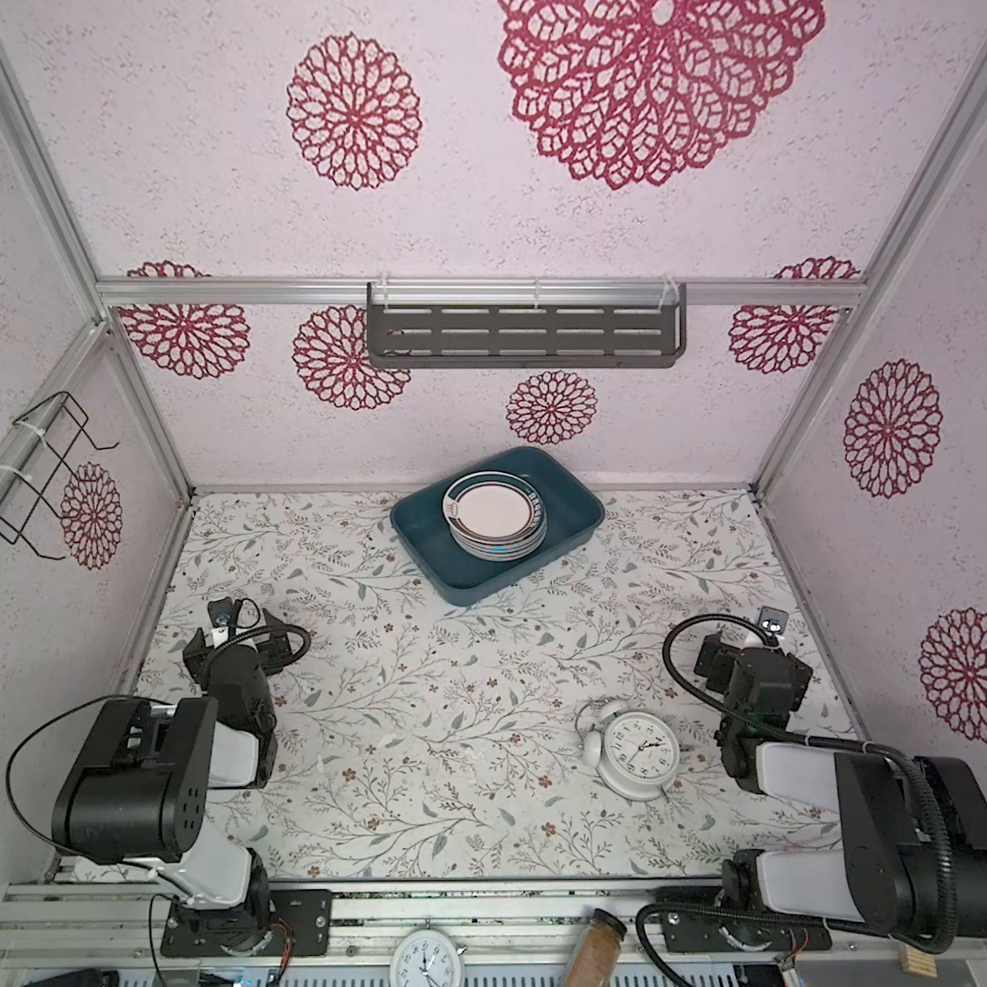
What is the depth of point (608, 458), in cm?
125.9
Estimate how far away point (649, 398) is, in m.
1.144
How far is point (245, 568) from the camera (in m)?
1.120
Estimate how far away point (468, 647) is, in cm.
101.5
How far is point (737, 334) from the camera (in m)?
1.039
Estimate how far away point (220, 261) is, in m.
0.933
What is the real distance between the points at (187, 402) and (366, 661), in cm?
58.3
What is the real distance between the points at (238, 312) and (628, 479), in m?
0.816
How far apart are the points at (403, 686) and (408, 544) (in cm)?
24.4
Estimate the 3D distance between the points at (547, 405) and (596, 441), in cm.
14.0
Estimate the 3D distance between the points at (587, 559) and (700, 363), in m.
0.400
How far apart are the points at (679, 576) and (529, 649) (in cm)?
32.3
